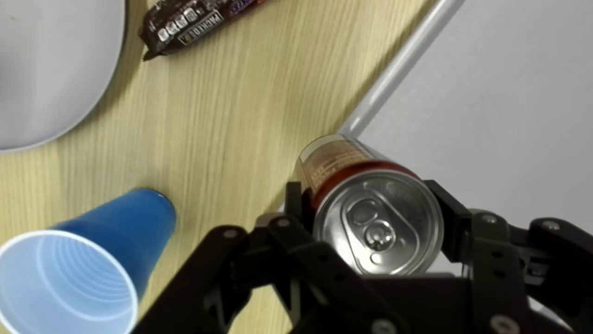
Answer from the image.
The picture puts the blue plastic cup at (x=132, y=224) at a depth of 0.25 m.
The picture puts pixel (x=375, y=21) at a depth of 0.27 m.
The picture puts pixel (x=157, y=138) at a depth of 0.30 m.
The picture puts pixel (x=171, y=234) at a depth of 0.31 m.
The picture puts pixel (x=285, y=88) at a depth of 0.29 m.
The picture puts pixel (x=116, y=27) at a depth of 0.27 m.
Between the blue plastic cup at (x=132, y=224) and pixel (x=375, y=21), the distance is 0.24 m.
